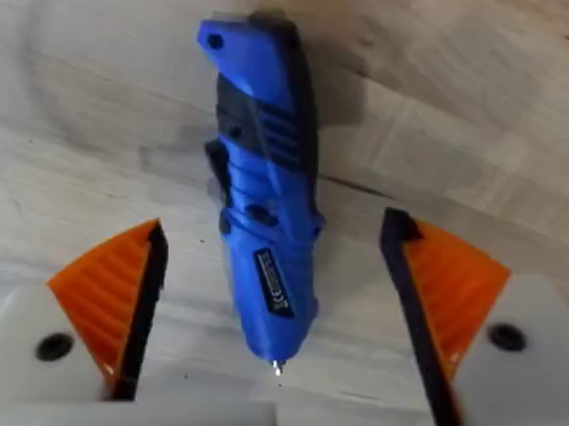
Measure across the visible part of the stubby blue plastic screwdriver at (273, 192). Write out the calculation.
Real size ≈ 4.9 cm
Edge pixels: (221, 196), (316, 190)
Size in pixels = √((316 - 221)² + (196 - 190)²) = 95 px
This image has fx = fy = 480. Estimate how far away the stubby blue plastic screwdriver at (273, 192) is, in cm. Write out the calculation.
Distance = focal length · real size / size in pixels = 480 · 4.9 / 95 = 24.8 cm
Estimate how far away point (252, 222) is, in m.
0.24
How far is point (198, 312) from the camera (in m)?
0.32
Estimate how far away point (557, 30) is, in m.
0.25
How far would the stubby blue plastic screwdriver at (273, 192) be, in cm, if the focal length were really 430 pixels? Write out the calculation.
Distance = focal length · real size / size in pixels = 430 · 4.9 / 95 = 22.2 cm
